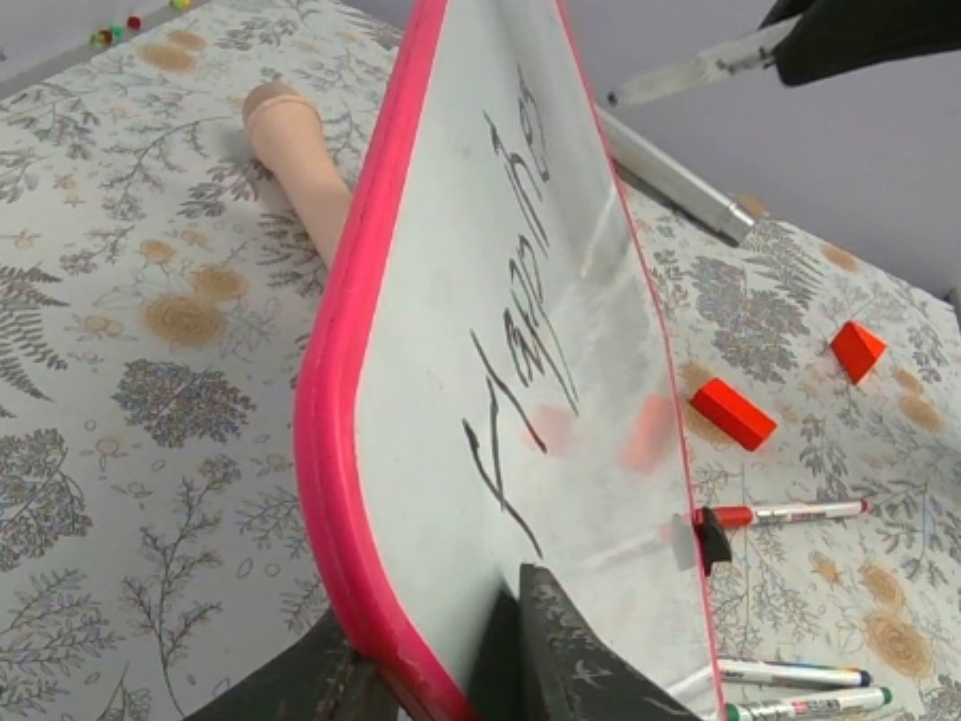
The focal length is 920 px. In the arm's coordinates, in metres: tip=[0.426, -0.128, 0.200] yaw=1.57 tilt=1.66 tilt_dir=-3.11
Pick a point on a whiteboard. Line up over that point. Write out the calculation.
Whiteboard: at (491, 454)
Going straight down, the gripper lands at: (453, 588)
Offset right in the picture ≈ 0.002 m
Offset up in the picture ≈ 0.020 m
Picture right, in the arm's axes = (cos(yaw), sin(yaw)) = (cos(1.57), sin(1.57)) = (0.001, 1.000)
Picture up, in the arm's axes = (-sin(yaw), cos(yaw)) = (-1.000, 0.001)
Move = offset right × picture right + offset up × picture up = 0.002 × (0.001, 1.000) + 0.020 × (-1.000, 0.001) = (-0.020, 0.002) m
Target = tip + move = (0.426, -0.128) + (-0.020, 0.002) = (0.406, -0.126) m
Length of the move = √((-0.020)² + 0.002²) = 0.02010 m
Lined up before moving (within 0.02 m)? 0.02010 ≥ 0.02, so no
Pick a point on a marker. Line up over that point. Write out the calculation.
Marker: at (834, 702)
Going straight down, the gripper lands at: (453, 588)
Offset right in the picture ≈ 0.249 m
Offset up in the picture ≈ 0.136 m, after correcting for the viewing angle (in raw pixels, the point is below the landing spot)
Picture right, in the arm's axes = (cos(yaw), sin(yaw)) = (cos(1.57), sin(1.57)) = (0.001, 1.000)
Picture up, in the arm's axes = (-sin(yaw), cos(yaw)) = (-1.000, 0.001)
Move = offset right × picture right + offset up × picture up = 0.249 × (0.001, 1.000) + 0.136 × (-1.000, 0.001) = (-0.136, 0.249) m
Target = tip + move = (0.426, -0.128) + (-0.136, 0.249) = (0.290, 0.121) m
Length of the move = √((-0.136)² + 0.249²) = 0.284 m
Lined up before moving (within 0.02 m)? 0.284 ≥ 0.02, so no
